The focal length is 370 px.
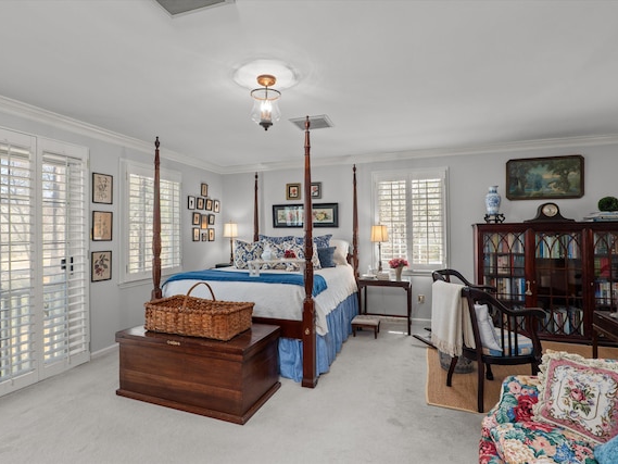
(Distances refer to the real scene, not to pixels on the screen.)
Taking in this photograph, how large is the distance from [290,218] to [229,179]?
133cm

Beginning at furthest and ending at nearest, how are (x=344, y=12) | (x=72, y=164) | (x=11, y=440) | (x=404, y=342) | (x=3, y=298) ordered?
(x=404, y=342)
(x=72, y=164)
(x=3, y=298)
(x=11, y=440)
(x=344, y=12)

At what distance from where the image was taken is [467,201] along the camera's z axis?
4.97 m

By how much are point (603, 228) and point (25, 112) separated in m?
5.91

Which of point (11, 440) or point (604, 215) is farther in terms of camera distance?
point (604, 215)

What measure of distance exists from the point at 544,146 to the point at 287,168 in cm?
348

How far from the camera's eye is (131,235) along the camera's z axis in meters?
4.30

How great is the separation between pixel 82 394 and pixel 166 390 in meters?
0.80

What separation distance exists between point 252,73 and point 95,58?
100 centimetres

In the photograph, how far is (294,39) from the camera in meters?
2.12

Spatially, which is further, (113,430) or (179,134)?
(179,134)

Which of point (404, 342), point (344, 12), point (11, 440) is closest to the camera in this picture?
point (344, 12)

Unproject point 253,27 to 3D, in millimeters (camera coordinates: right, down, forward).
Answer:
(-305, -1116, 1998)

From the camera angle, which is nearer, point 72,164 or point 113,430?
point 113,430

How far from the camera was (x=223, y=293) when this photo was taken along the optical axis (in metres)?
3.49

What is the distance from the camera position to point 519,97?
312 centimetres

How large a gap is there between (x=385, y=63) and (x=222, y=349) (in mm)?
2263

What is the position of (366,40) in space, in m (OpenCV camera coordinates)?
(0.33, -1.12, 2.16)

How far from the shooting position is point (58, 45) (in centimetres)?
214

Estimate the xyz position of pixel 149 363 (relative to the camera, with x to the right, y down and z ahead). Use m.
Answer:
(-1.26, 1.03, 2.85)

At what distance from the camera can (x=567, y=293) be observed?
4299 millimetres

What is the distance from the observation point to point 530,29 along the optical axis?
2.08 meters

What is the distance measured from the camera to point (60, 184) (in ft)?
11.3
